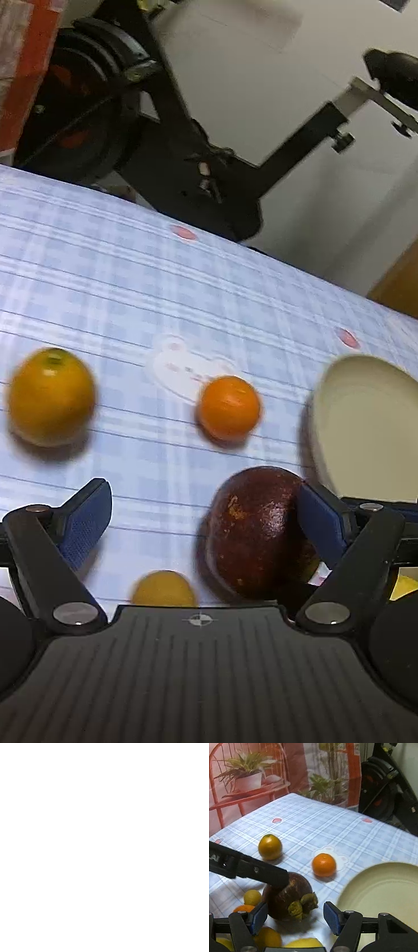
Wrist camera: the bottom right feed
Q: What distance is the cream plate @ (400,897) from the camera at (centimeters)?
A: The cream plate @ (400,897) sits about 17.9 centimeters away.
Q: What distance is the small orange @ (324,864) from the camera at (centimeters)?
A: The small orange @ (324,864) sits about 22.0 centimeters away.
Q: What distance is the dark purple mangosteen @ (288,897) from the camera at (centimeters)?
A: The dark purple mangosteen @ (288,897) sits about 14.6 centimeters away.
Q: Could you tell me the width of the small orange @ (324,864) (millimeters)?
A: Close to 37 millimeters.
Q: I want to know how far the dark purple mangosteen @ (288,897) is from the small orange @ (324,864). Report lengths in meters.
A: My estimate is 0.093 meters.
